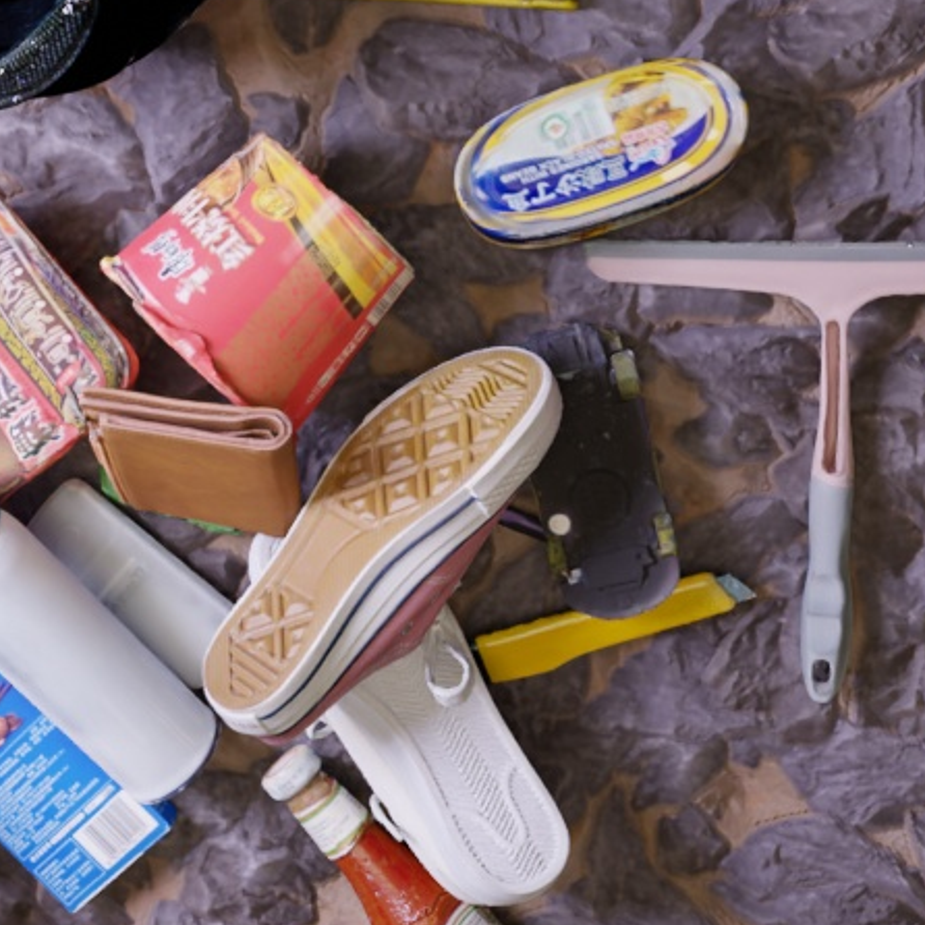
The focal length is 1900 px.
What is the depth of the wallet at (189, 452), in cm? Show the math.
Edges: (90, 449), (299, 476)
Physical size parallel to the image plane ≈ 10.6 cm
Size in the image = √((299 − 90)² + (476 − 449)²) = 211 px
Distance from the camera = focal length × physical size / size in the image = 1900 × 10.6 / 211 = 95.5 cm
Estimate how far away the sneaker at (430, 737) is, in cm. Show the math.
Edges: (388, 664), (528, 901)
Physical size parallel to the image plane ≈ 15.0 cm
Size in the image = √((528 − 388)² + (901 − 664)²) = 275 px
Distance from the camera = focal length × physical size / size in the image = 1900 × 15.0 / 275 = 103.6 cm
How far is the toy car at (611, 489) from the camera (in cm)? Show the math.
Edges: (562, 324), (628, 617)
Physical size parallel to the image plane ≈ 15.8 cm
Size in the image = √((628 − 562)² + (617 − 324)²) = 300 px
Distance from the camera = focal length × physical size / size in the image = 1900 × 15.8 / 300 = 100.1 cm
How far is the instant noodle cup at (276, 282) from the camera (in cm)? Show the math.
Edges: (177, 200), (345, 368)
Physical size parallel to the image plane ≈ 12.1 cm
Size in the image = √((345 − 177)² + (368 − 200)²) = 238 px
Distance from the camera = focal length × physical size / size in the image = 1900 × 12.1 / 238 = 96.6 cm
